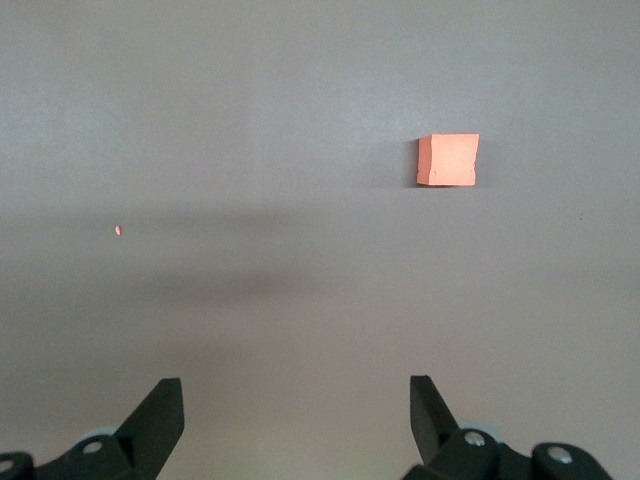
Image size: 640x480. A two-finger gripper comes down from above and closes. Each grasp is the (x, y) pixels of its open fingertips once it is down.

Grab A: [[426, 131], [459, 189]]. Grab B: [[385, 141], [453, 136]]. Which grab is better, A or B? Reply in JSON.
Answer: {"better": "A", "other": "finger_hits_object"}

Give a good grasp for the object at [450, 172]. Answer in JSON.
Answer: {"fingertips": [[444, 130], [446, 189]]}

